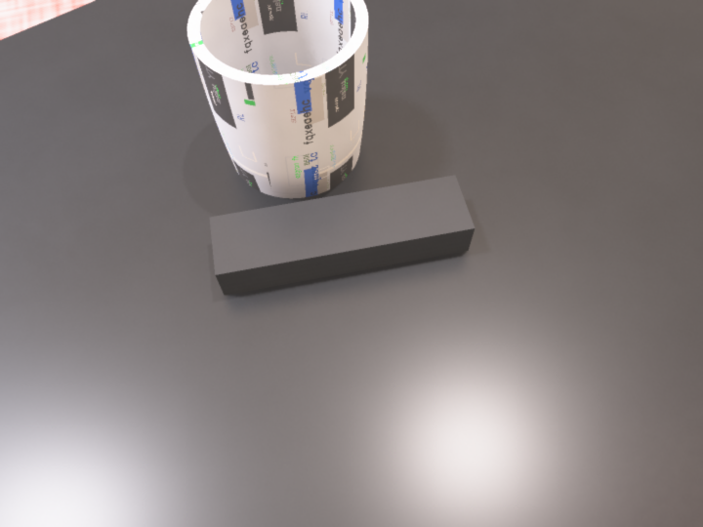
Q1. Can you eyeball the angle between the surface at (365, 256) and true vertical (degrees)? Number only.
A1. 0

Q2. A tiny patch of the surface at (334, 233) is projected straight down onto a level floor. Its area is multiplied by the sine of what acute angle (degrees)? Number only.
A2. 90

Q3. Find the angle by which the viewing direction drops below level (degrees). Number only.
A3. 60

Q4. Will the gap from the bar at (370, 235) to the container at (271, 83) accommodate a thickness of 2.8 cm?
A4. No.

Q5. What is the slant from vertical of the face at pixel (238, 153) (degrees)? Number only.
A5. 4

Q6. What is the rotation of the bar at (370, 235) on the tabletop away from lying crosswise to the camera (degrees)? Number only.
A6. 11

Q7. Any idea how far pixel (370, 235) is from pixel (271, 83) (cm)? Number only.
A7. 7.4

